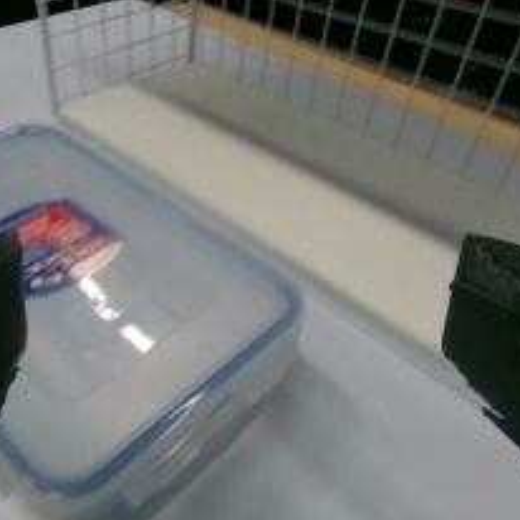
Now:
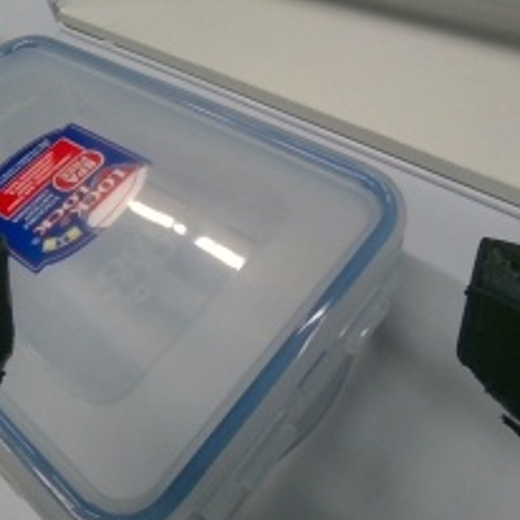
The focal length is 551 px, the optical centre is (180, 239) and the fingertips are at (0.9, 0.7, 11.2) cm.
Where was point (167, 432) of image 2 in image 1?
[104, 431]
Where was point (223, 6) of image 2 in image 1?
[194, 138]
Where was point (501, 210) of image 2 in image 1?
[375, 339]
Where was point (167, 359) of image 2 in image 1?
[112, 383]
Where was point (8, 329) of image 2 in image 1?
[22, 325]
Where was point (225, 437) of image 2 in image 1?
[149, 440]
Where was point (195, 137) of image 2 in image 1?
[161, 229]
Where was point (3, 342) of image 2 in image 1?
[17, 337]
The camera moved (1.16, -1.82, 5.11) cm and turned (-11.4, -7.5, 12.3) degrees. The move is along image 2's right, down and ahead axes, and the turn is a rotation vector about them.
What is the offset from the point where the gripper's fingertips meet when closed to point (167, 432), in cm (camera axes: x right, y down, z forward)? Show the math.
Match in image 1: (104, 431)
Lens distortion: small
With the camera's turn undone = (104, 431) rotated by (11.4, 7.5, -12.3) degrees = (207, 318)
Disparity in y = 318 - 432 = -114 px
Pixels from centre = 318 - 239 = 79 px
Depth = (focal length × move down - pixels from centre × move ahead) / disparity = (551 × (-1.82) - 79 × 5.11) / (-114) = (-1002.82 - 403.69) / (-114) = -1406.51 / (-114) = 12.3 cm
Right of the camera = (x - centre x) × depth / focal length = (167 - 180) × 12.3 / 551 = -0.3 cm
Down from the camera = (y - centre y) × depth / focal length = (432 - 239) × 12.3 / 551 = 4.3 cm
From the fingertips = (right, down, depth) - fingertips = (-0.3, 4.3, 12.3) - (0.9, 0.7, 11.2) = (-1.2, 3.6, 1.1) cm
Between the fingers? no
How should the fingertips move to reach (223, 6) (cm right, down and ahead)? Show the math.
Match in image 1: (194, 138)
Lens distortion: small
With the camera's turn undone = (194, 138) rotated by (11.4, 7.5, -12.3) degrees = (234, 9)
Disparity in x = 234 - 223 = 11 px
Pixels from centre = 234 - 180 = 54 px
Depth = (focal length × move right - pixels from centre × move ahead) / disparity = (551 × 1.16 - 54 × 5.11) / 11 = (639.16 - 275.94) / 11 = 363.22 / 11 = 33.0 cm
Right of the camera = (x - centre x) × depth / focal length = (223 - 180) × 33.0 / 551 = 2.6 cm
Down from the camera = (y - centre y) × depth / focal length = (6 - 239) × 33.0 / 551 = -14.0 cm
From the fingertips = (right, down, depth) - fingertips = (2.6, -14.0, 33.0) - (0.9, 0.7, 11.2) = (1.7, -14.7, 21.8) cm
Between the fingers? no
